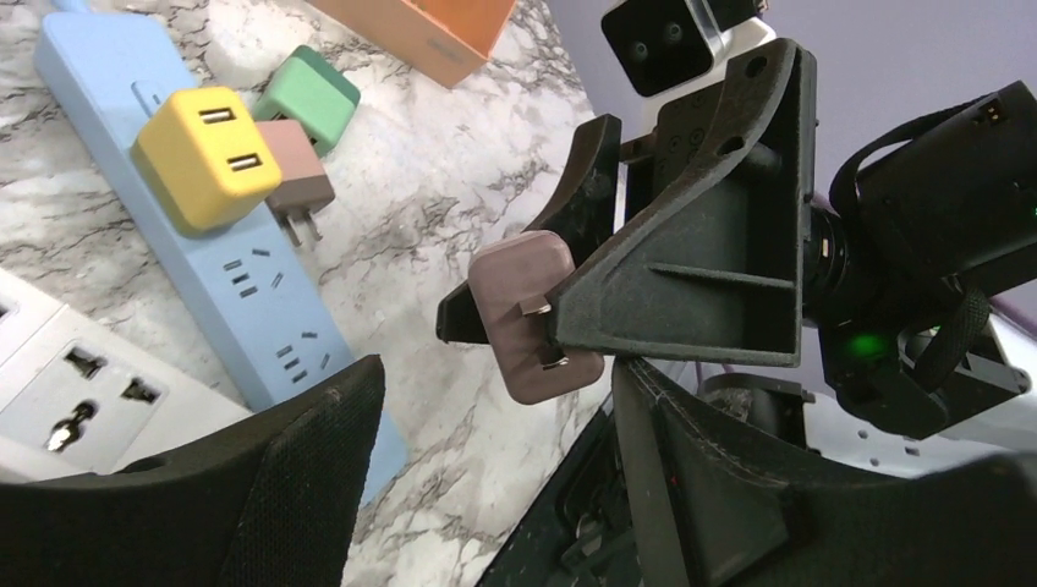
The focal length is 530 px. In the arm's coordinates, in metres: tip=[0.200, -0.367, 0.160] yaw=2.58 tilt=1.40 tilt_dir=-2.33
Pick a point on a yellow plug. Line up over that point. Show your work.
Yellow plug: pixel (203, 158)
Where the gripper would land: (497, 365)
Gap right in the picture: about -0.067 m
Gap up in the picture: about 0.075 m
Picture right, in the arm's axes = (cos(yaw), sin(yaw)) = (cos(2.58), sin(2.58)) = (-0.846, 0.533)
Picture up, in the arm's axes = (-sin(yaw), cos(yaw)) = (-0.533, -0.846)
Move = gap right * picture right + gap up * picture up = -0.067 * (-0.846, 0.533) + 0.075 * (-0.533, -0.846) = (0.017, -0.099) m
Goal = tip + move = (0.200, -0.367) + (0.017, -0.099) = (0.217, -0.466) m
Distance to move = sqrt(0.017^2 + (-0.099)^2) = 0.100 m
Lined up before the move (within 0.02 m)? 0.100 >= 0.02, so no
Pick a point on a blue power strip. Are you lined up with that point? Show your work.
Blue power strip: pixel (109, 64)
Where the gripper would land: (497, 365)
Gap right in the picture: about -0.098 m
Gap up in the picture: about 0.125 m
Picture right, in the arm's axes = (cos(yaw), sin(yaw)) = (cos(2.58), sin(2.58)) = (-0.846, 0.533)
Picture up, in the arm's axes = (-sin(yaw), cos(yaw)) = (-0.533, -0.846)
Move = gap right * picture right + gap up * picture up = -0.098 * (-0.846, 0.533) + 0.125 * (-0.533, -0.846) = (0.016, -0.158) m
Goal = tip + move = (0.200, -0.367) + (0.016, -0.158) = (0.216, -0.525) m
Distance to move = sqrt(0.016^2 + (-0.158)^2) = 0.159 m
Lined up (within 0.02 m)? 0.159 >= 0.02, so no
